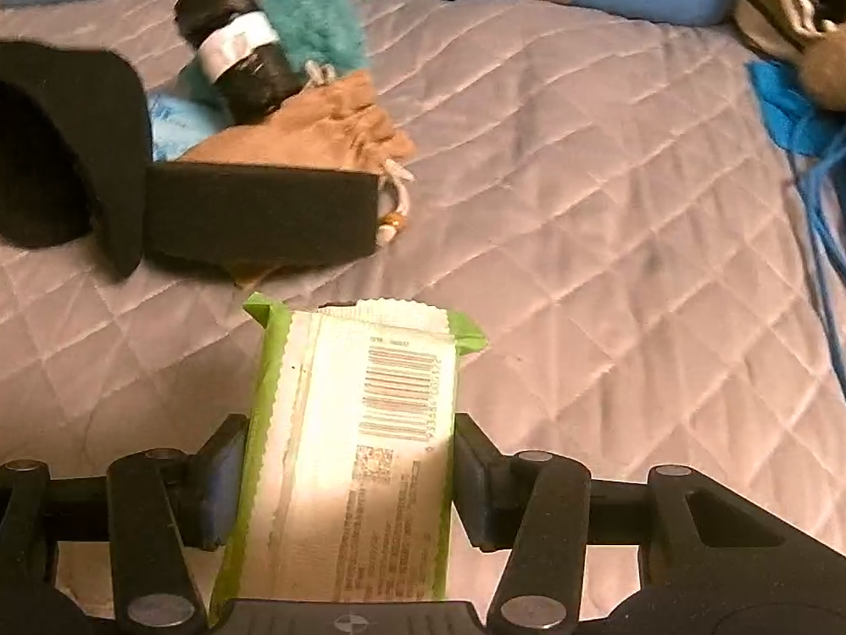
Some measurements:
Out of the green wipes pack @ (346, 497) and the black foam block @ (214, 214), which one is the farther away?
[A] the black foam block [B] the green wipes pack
A
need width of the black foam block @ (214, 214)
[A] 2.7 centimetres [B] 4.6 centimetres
B
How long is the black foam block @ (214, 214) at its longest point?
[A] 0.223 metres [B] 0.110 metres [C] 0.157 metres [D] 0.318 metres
B
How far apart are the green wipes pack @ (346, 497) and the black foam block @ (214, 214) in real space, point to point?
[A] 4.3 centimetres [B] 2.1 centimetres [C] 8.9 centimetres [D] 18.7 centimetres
D
